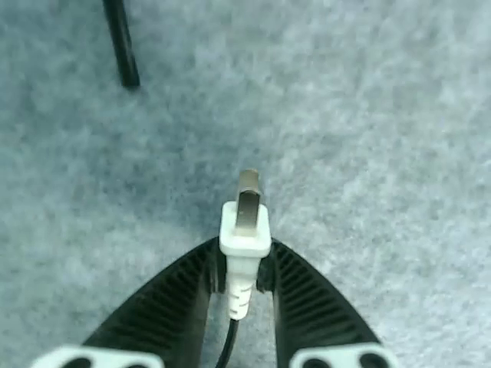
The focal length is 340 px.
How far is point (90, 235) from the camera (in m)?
0.128
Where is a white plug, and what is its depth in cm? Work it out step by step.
Position in the image: (244, 228)
Edges: (219, 245), (271, 245)
Apparent size = 271 - 219 = 52 px
Physical size ≈ 1.5 cm
Depth = focal length * physical size / apparent size = 340 * 1.5 / 52 = 9.8 cm
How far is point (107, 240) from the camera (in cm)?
12.8
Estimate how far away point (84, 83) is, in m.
0.109
